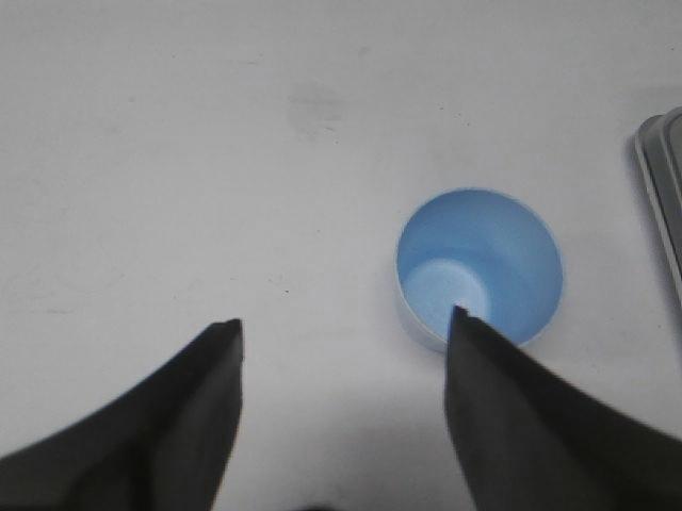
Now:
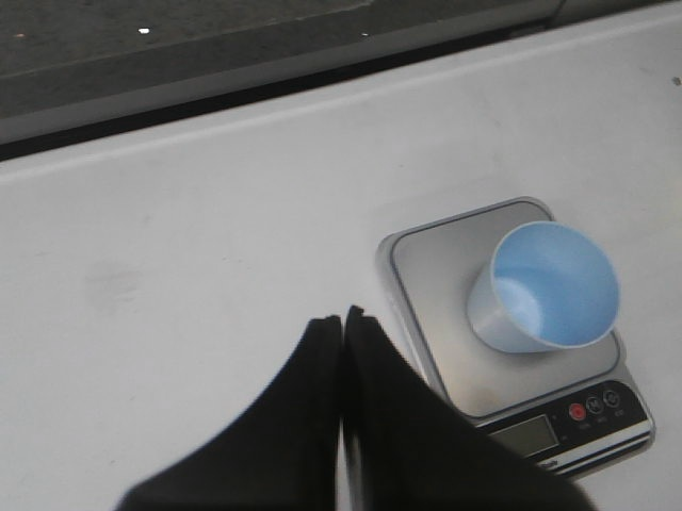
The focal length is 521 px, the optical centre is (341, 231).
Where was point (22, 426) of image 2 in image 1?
[204, 230]
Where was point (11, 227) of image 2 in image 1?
[220, 29]
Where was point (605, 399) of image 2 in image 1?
out of view
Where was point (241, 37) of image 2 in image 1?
out of view
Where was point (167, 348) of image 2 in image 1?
[366, 189]
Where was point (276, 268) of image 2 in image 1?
[501, 131]
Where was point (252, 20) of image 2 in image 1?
out of view
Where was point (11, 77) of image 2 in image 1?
out of view
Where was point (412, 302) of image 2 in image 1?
out of view
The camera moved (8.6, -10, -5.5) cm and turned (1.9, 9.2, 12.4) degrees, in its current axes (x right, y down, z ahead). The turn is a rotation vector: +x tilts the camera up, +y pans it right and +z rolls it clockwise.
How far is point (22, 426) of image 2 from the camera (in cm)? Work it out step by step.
In image 1: (204, 230)
Lens distortion: small
With the camera's turn undone = (204, 230) rotated by (-1.9, -9.2, -12.4) degrees = (115, 288)
Parallax in y = 288 - 426 = -138 px
Pixels from centre = 288 - 231 = 57 px
Depth = (focal length * move down - pixels from centre * move ahead) / parallax = (521 * (-10) - 57 * (-5.5)) / (-138) = (-5210 - (-313.5)) / (-138) = -4896.5 / (-138) = 35.5 cm
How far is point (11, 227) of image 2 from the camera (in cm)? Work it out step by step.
In image 1: (220, 29)
Lens distortion: small
With the camera's turn undone = (220, 29) rotated by (-1.9, -9.2, -12.4) degrees = (89, 79)
Parallax in y = 79 - 227 = -148 px
Pixels from centre = 79 - 231 = -152 px
Depth = (focal length * move down - pixels from centre * move ahead) / parallax = (521 * (-10) - (-152) * (-5.5)) / (-148) = (-5210 - 836) / (-148) = -6046 / (-148) = 40.9 cm
